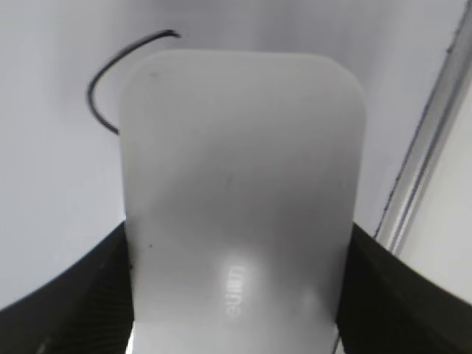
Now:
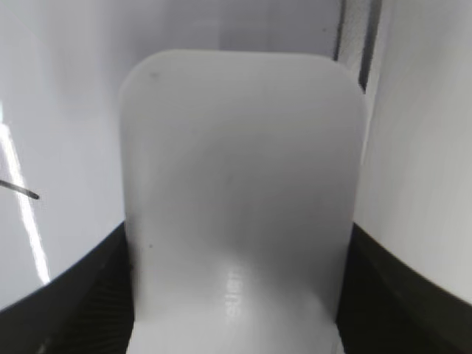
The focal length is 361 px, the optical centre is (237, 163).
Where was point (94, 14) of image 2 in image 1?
[314, 34]
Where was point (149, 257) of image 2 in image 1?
moved
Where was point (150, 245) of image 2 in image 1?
moved
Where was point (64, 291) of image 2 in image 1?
on the gripper
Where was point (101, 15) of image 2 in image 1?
[319, 36]
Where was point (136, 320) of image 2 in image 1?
moved
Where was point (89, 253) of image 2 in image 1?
on the gripper
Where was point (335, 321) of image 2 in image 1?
on the gripper
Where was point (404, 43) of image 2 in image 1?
out of view
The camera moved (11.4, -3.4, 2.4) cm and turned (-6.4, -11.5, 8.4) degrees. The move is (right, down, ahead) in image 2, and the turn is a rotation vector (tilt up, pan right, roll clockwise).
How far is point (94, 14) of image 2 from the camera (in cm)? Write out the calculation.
Match in image 1: (314, 34)
Lens distortion: small
Without the rotation = (314, 34) rotated by (6.4, 11.5, -8.4) degrees = (375, -40)
Parallax in x = 375 - 94 = 281 px
Pixels from centre = 375 - 237 = 138 px
Depth = (focal length × move right - pixels from centre × move ahead) / parallax = (361 × 11.4 - 138 × 2.4) / 281 = (4115.4 - 331.2) / 281 = 3784.2 / 281 = 13.5 cm
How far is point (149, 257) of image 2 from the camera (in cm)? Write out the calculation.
Match in image 1: it moved, so can't triangulate
Estimated depth ≈ 9.7 cm
